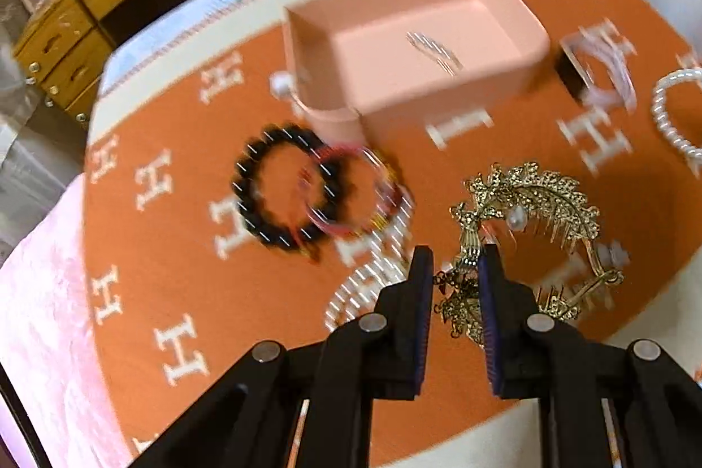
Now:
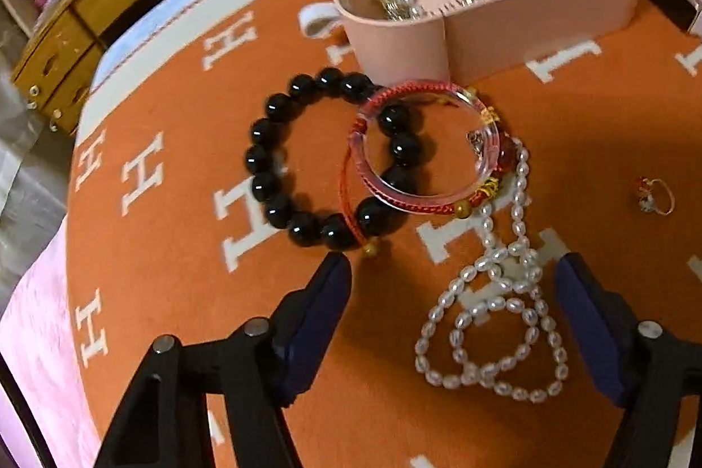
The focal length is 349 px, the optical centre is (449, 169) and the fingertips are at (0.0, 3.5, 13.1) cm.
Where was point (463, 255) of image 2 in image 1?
[361, 262]
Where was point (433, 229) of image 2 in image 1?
[345, 243]
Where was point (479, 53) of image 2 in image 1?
[387, 127]
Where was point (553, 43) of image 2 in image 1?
[450, 116]
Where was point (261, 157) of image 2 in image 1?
[243, 184]
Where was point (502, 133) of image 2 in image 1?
[397, 187]
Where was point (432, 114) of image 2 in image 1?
[354, 165]
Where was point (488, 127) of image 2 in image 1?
[388, 182]
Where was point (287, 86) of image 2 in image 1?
[261, 132]
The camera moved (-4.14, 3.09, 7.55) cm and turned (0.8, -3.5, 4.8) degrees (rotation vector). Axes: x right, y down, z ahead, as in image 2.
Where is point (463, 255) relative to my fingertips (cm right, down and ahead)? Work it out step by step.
Match in image 1: (361, 262)
Lens distortion: small
Corrected for the turn = (361, 262) rotated by (-0.8, 3.5, -4.8) degrees = (391, 272)
Parallax in x = 391 − 463 = -72 px
Pixels from centre = 391 − 449 = -58 px
Depth = (focal length × move right − pixels from centre × move ahead) ÷ parallax = (349 × (-4.14) − (-58) × 7.55) ÷ (-72) = (-1444.86 − (-437.9)) ÷ (-72) = -1006.96 ÷ (-72) = 14.0 cm
Right of the camera = (x − centre x) × depth ÷ focal length = (463 − 449) × 14.0 ÷ 349 = 0.6 cm
Down from the camera = (y − centre y) × depth ÷ focal length = (255 − 169) × 14.0 ÷ 349 = 3.4 cm
From the fingertips = (right, down, depth) − fingertips = (0.6, 3.4, 14.0) − (0.0, 3.5, 13.1) = (0.6, -0.1, 0.9) cm
Would the fingertips close on that exact spot? maybe
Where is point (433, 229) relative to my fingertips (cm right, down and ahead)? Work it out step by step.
Match in image 1: (345, 243)
Lens distortion: too large to triangulate
Depth ≈ 13.6 cm
Right of the camera = (x − centre x) × depth ÷ focal length = (433 − 449) × 13.6 ÷ 349 = -0.6 cm
Down from the camera = (y − centre y) × depth ÷ focal length = (229 − 169) × 13.6 ÷ 349 = 2.3 cm
From the fingertips = (right, down, depth) − fingertips = (-0.6, 2.3, 13.6) − (0.0, 3.5, 13.1) = (-0.6, -1.2, 0.5) cm
Would the fingertips close on that exact spot? maybe
